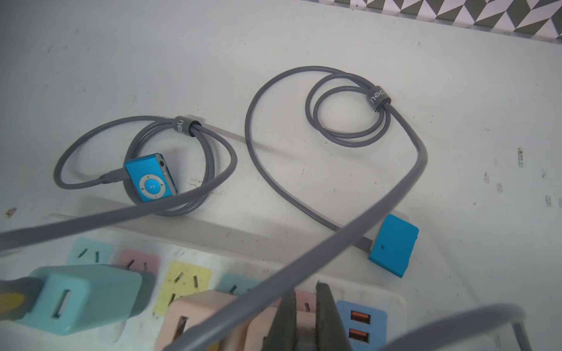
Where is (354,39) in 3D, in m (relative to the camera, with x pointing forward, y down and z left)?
(0.268, -0.183, -0.083)

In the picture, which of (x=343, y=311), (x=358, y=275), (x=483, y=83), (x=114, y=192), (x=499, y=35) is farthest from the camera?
(x=499, y=35)

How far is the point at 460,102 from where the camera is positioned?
0.739 feet

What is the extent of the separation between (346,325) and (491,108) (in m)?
0.268

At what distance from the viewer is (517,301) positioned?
15.6 cm

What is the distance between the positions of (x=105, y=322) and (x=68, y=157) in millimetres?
201

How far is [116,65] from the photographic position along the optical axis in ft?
0.877

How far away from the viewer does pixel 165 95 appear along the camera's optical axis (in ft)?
0.802

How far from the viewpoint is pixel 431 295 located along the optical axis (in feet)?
0.524

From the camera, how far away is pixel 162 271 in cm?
15.2

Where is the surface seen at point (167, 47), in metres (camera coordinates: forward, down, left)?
(0.275, -0.177, 0.177)

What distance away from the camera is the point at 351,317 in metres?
0.140

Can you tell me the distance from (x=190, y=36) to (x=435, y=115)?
13.22 inches

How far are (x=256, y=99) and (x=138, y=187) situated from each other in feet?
0.483

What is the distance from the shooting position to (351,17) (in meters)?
0.282

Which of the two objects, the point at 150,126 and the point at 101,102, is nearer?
the point at 150,126

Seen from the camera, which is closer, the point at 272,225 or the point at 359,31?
the point at 272,225
